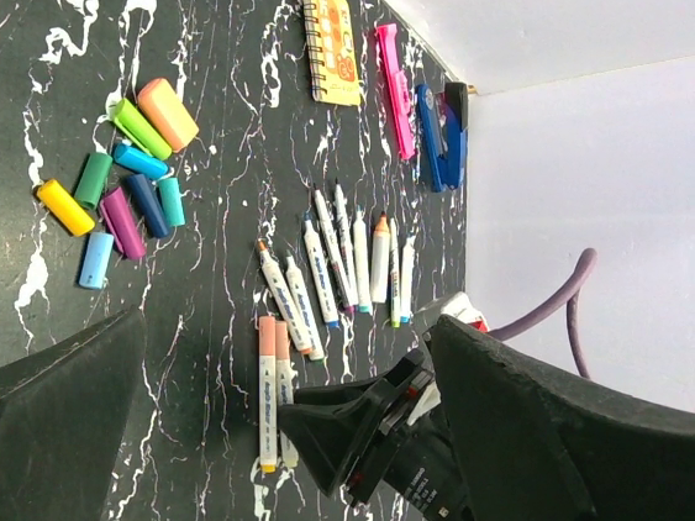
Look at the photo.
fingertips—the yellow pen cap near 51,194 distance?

0.16 meters

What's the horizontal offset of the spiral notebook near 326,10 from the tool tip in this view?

right 0.03 meters

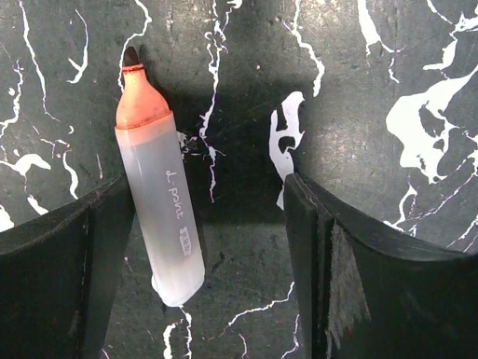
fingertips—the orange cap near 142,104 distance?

0.04 meters

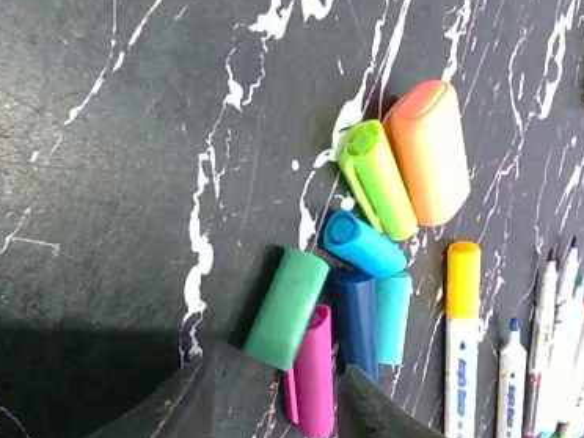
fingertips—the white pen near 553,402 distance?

0.32 meters

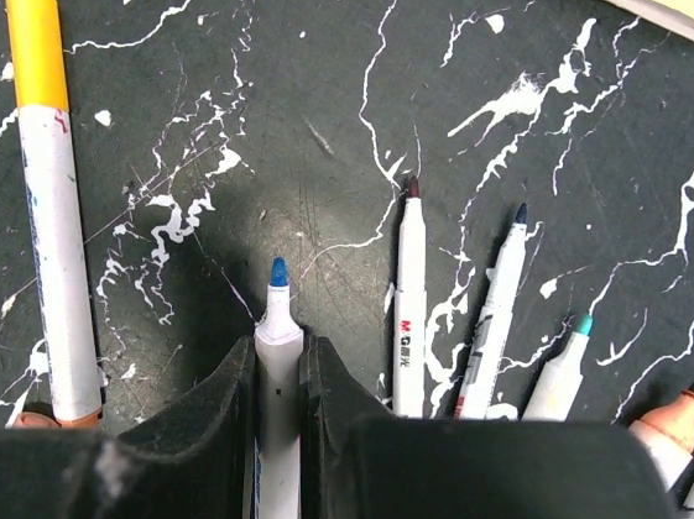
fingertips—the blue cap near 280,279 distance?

0.03 meters

